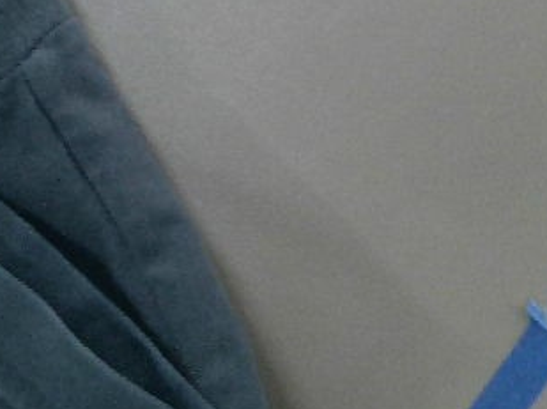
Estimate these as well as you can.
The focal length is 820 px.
- how far away is the spot at pixel 179,277 from the camera in this shot
A rough figure will do.
- ~0.19m
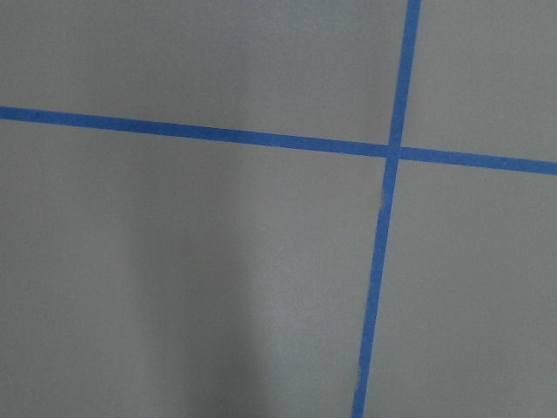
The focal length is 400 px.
- how far away is the spot at pixel 332,300 from the camera in this shot
A rough figure will do.
- ~0.34m
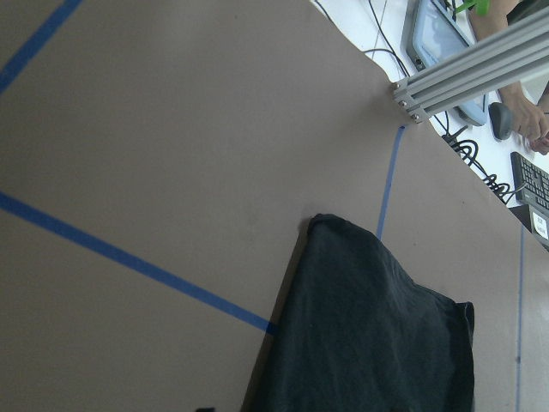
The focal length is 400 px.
- how far away is the spot at pixel 480,84 from the camera in this shot
A rough figure will do.
- ~0.51m
